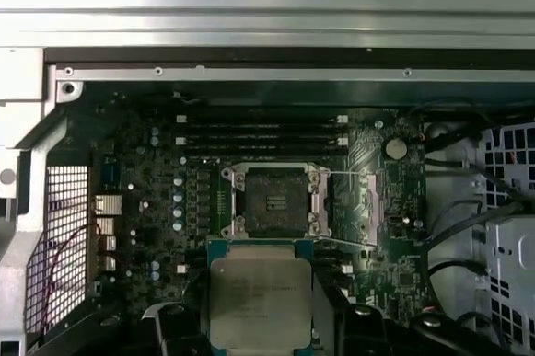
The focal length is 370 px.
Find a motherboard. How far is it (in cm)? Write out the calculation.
Pixel: (191, 175)
Edges: (95, 210), (425, 215)
Apparent size = sqrt((425 - 95)**2 + (215 - 210)**2) = 330 px
Physical size ~ 30.2 cm
Distance = focal length * physical size / apparent size = 370 * 30.2 / 330 = 33.9 cm
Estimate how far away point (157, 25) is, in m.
0.376
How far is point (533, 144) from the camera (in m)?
0.298
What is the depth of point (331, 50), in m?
0.201
